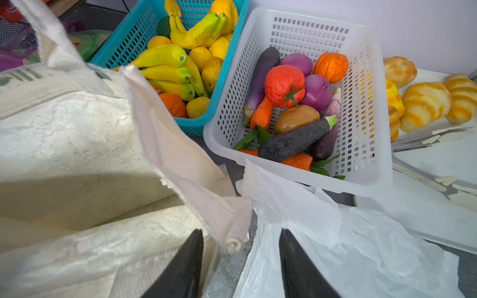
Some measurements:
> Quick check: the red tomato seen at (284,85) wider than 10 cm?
No.
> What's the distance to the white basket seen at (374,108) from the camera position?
Around 27.4 cm.
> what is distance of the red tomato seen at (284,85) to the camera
Around 29.5 cm.
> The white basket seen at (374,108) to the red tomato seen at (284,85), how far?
Around 15.0 cm.
